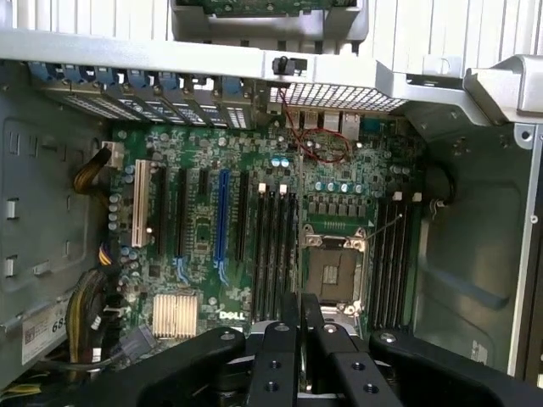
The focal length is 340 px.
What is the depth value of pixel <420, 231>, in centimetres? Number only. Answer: 34.9
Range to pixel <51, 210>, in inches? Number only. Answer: 10.2
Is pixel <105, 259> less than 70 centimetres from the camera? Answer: yep
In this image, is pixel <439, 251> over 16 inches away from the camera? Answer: nope
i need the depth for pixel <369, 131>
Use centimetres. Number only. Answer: 34.2
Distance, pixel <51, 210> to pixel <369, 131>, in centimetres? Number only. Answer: 29.7
